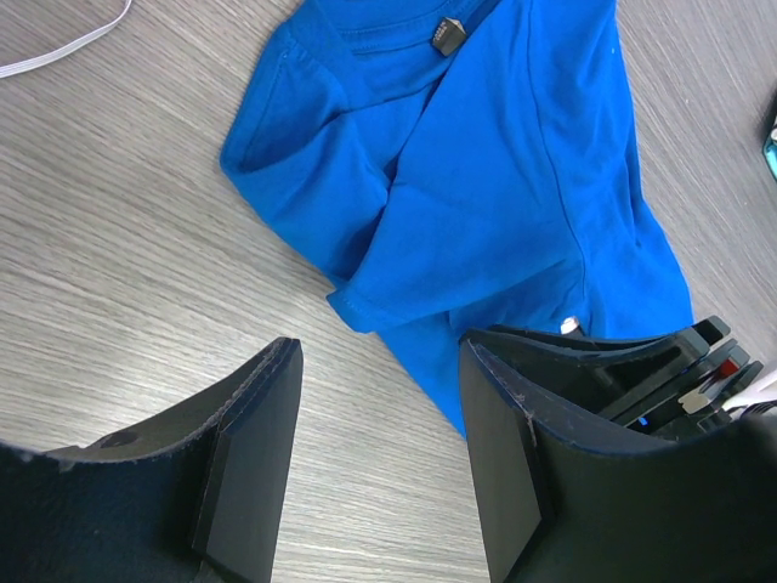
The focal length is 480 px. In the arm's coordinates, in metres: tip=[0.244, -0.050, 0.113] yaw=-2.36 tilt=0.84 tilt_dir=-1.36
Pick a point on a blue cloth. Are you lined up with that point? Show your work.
Blue cloth: at (459, 188)
Spot straight below the gripper: (273, 295)
Error right in the picture ≈ 0.101 m
Error up in the picture ≈ 0.052 m
Picture right, in the arm's axes = (cos(yaw), sin(yaw)) = (cos(-2.36), sin(-2.36)) = (-0.710, -0.704)
Picture up, in the arm's axes = (-sin(yaw), cos(yaw)) = (0.704, -0.710)
Move = error right × picture right + error up × picture up = 0.101 × (-0.710, -0.704) + 0.052 × (0.704, -0.710) = (-0.035, -0.108) m
Goal = tip + move = (0.244, -0.050) + (-0.035, -0.108) = (0.209, -0.158) m
Distance to move = √((-0.035)² + (-0.108)²) = 0.114 m
Lined up (within 0.02 m)? 0.114 ≥ 0.02, so no
